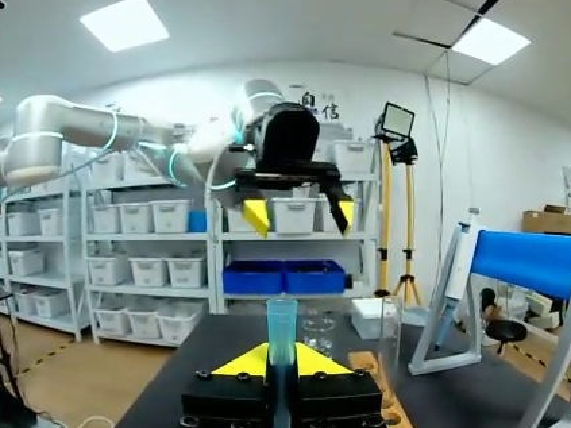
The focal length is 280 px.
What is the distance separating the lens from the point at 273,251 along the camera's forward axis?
2.482 meters

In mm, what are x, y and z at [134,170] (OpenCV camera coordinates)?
(-1185, -365, 2011)

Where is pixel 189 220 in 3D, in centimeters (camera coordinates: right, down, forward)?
(-70.2, 4.0, 201.2)

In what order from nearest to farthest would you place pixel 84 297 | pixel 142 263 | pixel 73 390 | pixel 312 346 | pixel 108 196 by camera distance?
pixel 312 346 → pixel 73 390 → pixel 142 263 → pixel 84 297 → pixel 108 196

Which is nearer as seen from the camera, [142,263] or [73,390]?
[73,390]

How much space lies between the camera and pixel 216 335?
0.647 m

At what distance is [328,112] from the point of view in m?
2.524

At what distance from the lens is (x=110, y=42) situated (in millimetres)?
1762

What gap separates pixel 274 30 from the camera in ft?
6.730

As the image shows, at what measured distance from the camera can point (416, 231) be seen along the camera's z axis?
8.129 ft

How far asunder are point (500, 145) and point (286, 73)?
98.71 inches

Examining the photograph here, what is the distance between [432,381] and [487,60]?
2901 mm

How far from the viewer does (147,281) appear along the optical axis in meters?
1.977

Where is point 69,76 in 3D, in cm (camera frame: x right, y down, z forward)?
(-228.9, -156.3, 213.8)

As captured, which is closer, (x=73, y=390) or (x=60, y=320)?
(x=73, y=390)

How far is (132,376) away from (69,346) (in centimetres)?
87.8

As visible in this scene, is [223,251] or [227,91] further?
[227,91]

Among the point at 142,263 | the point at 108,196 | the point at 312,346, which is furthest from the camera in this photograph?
the point at 108,196

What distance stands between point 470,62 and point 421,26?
31.11 inches

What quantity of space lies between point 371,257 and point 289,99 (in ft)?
5.291

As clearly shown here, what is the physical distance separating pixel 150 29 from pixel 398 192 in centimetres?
256.9

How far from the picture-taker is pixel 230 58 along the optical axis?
247.5cm

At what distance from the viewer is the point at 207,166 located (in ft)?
1.569
